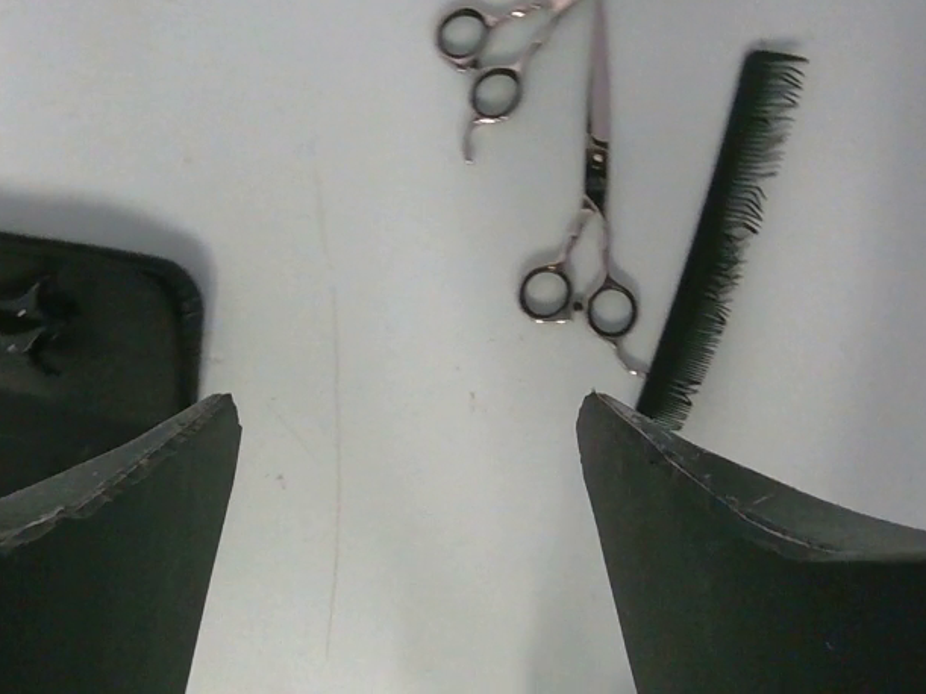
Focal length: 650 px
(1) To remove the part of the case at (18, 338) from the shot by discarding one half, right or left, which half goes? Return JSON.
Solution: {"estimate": "left"}
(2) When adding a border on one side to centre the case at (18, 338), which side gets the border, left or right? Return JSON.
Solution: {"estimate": "left"}
